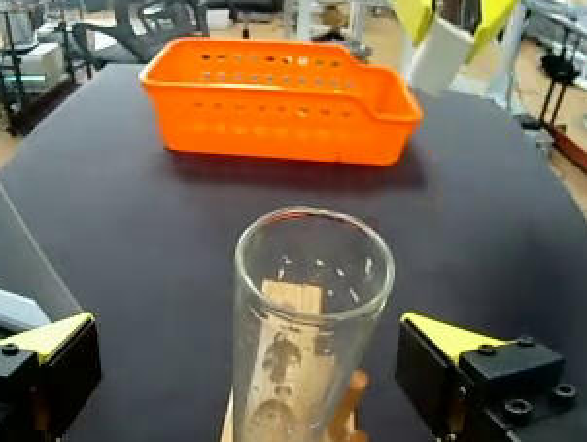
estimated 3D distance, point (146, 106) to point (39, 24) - 2.68 metres
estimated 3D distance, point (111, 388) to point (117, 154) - 0.28 metres
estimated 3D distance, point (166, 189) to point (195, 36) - 1.41 metres
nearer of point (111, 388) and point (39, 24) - Point (111, 388)
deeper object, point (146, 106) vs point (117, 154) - Point (146, 106)
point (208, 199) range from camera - 0.39 metres
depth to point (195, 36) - 1.56 metres
